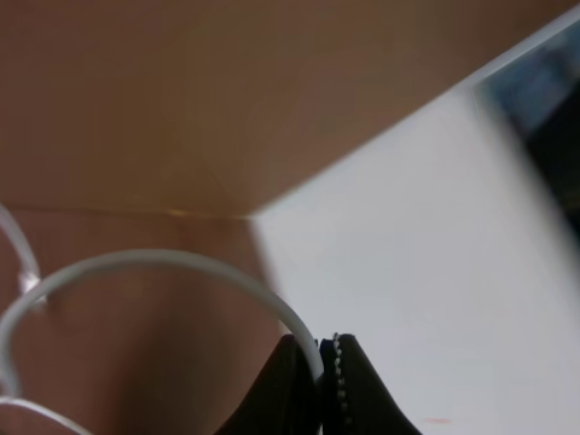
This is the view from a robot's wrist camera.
The image puts point (247,145) at a depth of 447mm.
The image puts point (164,334) at a depth of 446mm.
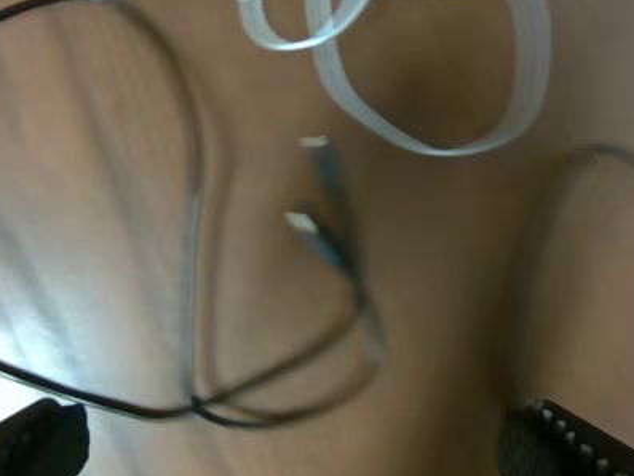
The image puts point (118,112) at a depth of 269mm.
The image puts point (471,427) at a depth of 320mm.
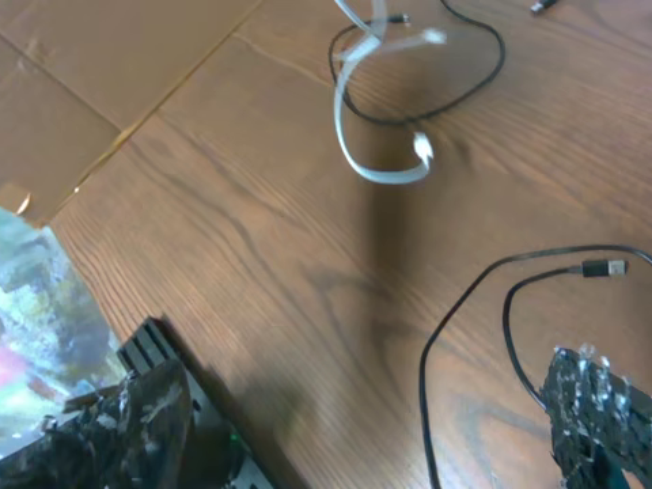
The image puts point (390,88) at a depth of 582mm.
The image puts point (474,234) at a depth of 445mm.
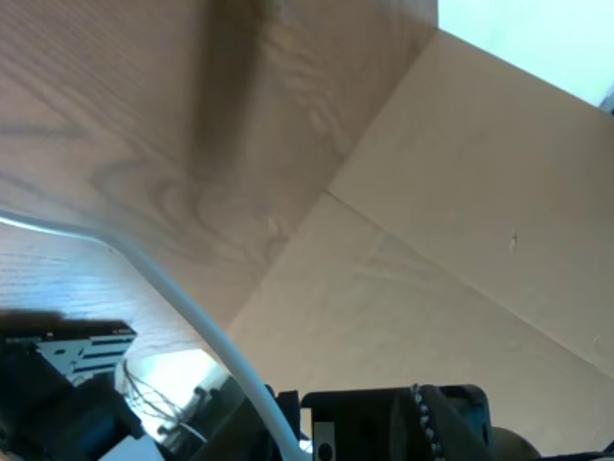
The image puts point (472,64) at a depth of 985mm.
The image puts point (185,39) at a depth of 482mm.
